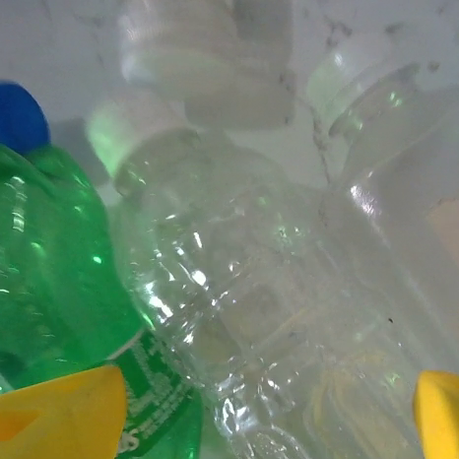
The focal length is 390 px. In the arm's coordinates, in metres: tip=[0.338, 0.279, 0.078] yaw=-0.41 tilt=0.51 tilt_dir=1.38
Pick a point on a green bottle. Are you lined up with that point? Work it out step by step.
Green bottle: pixel (32, 266)
Where the gripper would land: (270, 389)
Offset right in the image ≈ -0.078 m
Offset up in the image ≈ 0.028 m
Image right, in the arm's axes = (cos(yaw), sin(yaw)) = (cos(-0.41), sin(-0.41)) = (0.917, -0.399)
Image up, in the arm's axes = (-sin(yaw), cos(yaw)) = (0.399, 0.917)
Move = offset right × image right + offset up × image up = -0.078 × (0.917, -0.399) + 0.028 × (0.399, 0.917) = (-0.060, 0.057) m
Goal = tip + move = (0.338, 0.279) + (-0.060, 0.057) = (0.278, 0.336) m
Distance to move = √((-0.060)² + 0.057²) = 0.083 m
Lined up (within 0.02 m)? 0.083 ≥ 0.02, so no
